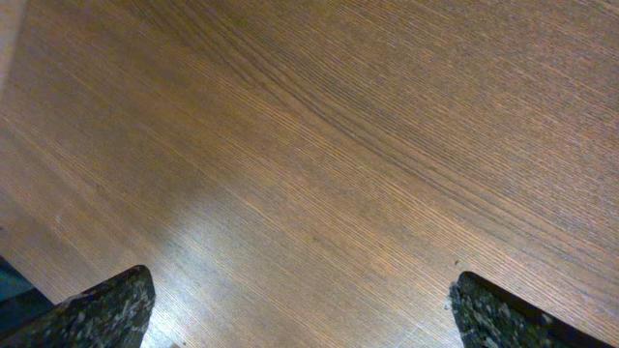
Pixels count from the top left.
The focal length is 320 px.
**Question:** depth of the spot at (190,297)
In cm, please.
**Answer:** Its depth is about 34.9 cm.

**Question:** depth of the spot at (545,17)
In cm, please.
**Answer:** Its depth is about 22.7 cm.

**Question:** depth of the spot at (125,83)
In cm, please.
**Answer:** Its depth is about 34.6 cm.

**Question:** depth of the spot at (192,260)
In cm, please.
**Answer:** Its depth is about 34.3 cm.

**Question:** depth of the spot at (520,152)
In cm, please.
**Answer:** Its depth is about 24.0 cm.

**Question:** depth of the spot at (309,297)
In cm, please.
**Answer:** Its depth is about 30.6 cm.

